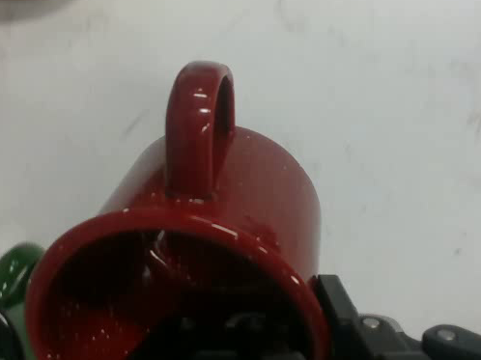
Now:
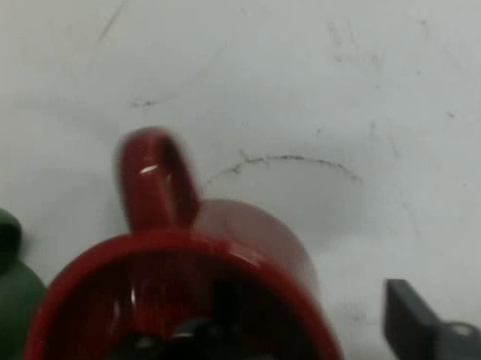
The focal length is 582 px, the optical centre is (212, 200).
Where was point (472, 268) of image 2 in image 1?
[382, 315]
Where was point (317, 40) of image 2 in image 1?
[279, 146]
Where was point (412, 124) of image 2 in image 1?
[342, 208]
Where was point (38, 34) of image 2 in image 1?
[78, 124]
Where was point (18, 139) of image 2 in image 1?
[52, 199]
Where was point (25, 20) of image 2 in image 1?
[70, 113]
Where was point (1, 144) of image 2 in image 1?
[37, 201]
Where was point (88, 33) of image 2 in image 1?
[116, 126]
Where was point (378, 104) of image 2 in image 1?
[319, 193]
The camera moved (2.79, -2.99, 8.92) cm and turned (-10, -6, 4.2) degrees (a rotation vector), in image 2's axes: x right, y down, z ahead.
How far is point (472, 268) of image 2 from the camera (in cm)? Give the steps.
In image 1: (382, 315)
Lens distortion: small
With the camera's turn undone = (382, 315) rotated by (10, 6, -4.2) degrees = (451, 199)
Disparity in y = 199 - 268 = -69 px
Pixels from centre = 199 - 200 = -1 px
Depth = (focal length · move down - pixels from centre · move ahead) / disparity = (582 · (-2.99) - (-1) · 8.92) / (-69) = (-1740.18 - (-8.92)) / (-69) = -1731.26 / (-69) = 25.1 cm
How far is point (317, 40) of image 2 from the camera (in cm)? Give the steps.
In image 1: (279, 146)
Lens distortion: small
With the camera's turn undone = (279, 146) rotated by (10, 6, -4.2) degrees = (337, 31)
Disparity in x = 337 - 317 = 20 px
Pixels from centre = 337 - 212 = 125 px
Depth = (focal length · move right - pixels from centre · move ahead) / disparity = (582 · 2.79 - 125 · 8.92) / 20 = (1623.78 - 1115) / 20 = 508.78 / 20 = 25.4 cm
